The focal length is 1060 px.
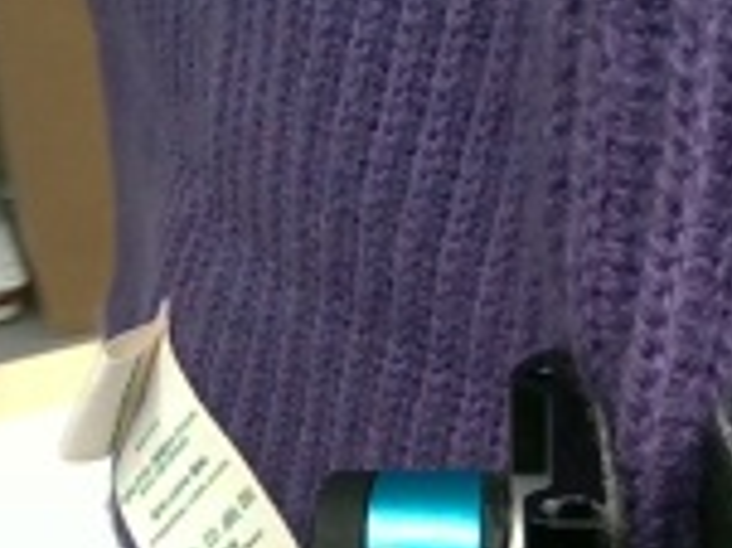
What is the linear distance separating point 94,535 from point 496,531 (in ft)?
1.218

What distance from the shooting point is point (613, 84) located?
8.4cm

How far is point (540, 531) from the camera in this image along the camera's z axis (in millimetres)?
78

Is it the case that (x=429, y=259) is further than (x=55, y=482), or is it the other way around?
(x=55, y=482)

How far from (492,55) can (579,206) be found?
2.5 cm

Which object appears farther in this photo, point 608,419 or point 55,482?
point 55,482

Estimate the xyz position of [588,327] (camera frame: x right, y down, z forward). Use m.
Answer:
(0.019, 0.005, 0.090)

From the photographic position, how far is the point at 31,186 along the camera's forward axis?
1787 millimetres

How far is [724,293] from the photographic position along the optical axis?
0.086 metres

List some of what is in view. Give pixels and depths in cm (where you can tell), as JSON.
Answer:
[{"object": "white label", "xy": [191, 516]}, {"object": "beanie", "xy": [472, 104], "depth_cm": 11.1}]

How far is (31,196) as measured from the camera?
1794 mm

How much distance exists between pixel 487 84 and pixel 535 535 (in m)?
0.049

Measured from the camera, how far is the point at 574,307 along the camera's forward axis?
0.091m

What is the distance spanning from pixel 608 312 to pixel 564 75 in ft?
0.066

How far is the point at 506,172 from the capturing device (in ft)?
0.358

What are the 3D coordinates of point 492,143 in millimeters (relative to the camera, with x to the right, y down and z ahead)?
(13, -13, 110)

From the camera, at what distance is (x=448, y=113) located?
114 mm

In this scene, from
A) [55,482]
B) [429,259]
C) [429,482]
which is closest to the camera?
[429,482]
